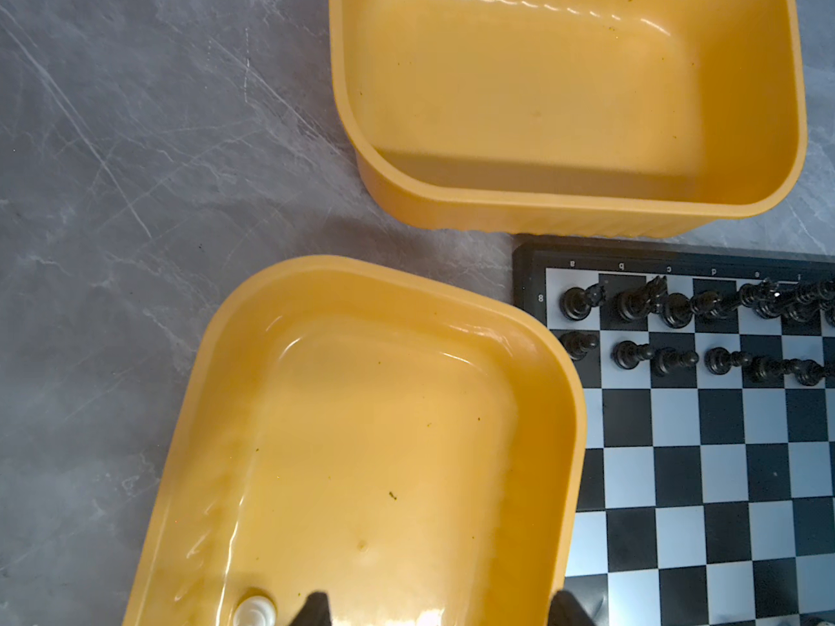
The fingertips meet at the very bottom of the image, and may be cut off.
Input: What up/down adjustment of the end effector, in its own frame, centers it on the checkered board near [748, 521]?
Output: It's 106 millimetres down in the gripper's frame.
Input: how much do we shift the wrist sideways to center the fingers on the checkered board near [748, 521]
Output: It's 187 millimetres to the right.
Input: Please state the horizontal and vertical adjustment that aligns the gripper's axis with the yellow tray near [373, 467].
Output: Shift 35 millimetres to the left and 62 millimetres down.
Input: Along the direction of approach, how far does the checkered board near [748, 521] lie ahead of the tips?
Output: Roughly 132 millimetres ahead of the tips.
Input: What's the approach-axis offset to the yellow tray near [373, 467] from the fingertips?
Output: 128 millimetres more.
